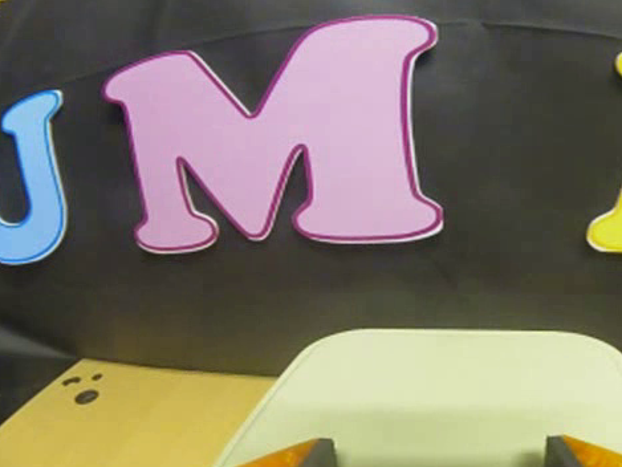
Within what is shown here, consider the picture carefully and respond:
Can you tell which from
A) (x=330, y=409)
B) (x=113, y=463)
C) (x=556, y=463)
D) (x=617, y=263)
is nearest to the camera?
(x=556, y=463)

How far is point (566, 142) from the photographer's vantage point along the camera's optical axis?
347mm

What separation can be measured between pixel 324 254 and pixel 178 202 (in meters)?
0.192

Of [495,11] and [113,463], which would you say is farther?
[113,463]

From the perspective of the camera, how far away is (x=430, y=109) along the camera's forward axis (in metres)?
0.371

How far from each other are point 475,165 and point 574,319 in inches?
10.82

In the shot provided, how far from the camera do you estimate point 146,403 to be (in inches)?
27.02

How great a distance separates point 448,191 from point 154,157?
337 millimetres

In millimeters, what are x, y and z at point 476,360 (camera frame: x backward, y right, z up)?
(-241, 105, -92)

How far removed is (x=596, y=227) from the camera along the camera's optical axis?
1.239ft

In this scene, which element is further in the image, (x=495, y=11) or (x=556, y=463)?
(x=495, y=11)

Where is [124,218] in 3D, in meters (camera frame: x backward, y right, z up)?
(-0.525, -0.255, 0.032)

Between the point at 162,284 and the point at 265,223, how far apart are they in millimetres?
214

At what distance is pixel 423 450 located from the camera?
16.3 cm

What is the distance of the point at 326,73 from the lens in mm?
379

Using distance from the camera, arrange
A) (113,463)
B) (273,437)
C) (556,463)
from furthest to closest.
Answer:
(113,463)
(273,437)
(556,463)

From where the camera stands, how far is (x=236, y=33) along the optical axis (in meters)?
0.384

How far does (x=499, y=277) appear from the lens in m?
0.442

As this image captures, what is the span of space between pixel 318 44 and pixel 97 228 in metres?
0.399

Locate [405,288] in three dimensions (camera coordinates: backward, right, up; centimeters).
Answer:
(-48.3, 11.1, -7.4)

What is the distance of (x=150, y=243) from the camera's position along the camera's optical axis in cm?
53.5

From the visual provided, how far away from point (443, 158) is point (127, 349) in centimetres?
66.3

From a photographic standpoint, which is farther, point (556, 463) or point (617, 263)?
point (617, 263)
